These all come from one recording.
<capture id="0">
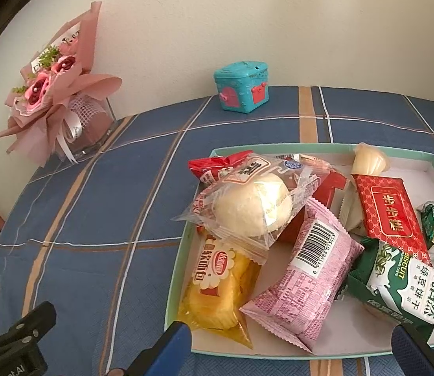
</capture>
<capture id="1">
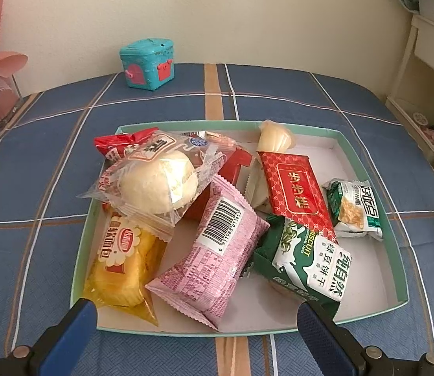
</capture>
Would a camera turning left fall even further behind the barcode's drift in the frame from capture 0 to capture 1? no
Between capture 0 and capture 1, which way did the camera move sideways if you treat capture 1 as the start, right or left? left
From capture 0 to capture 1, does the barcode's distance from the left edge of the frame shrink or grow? shrink
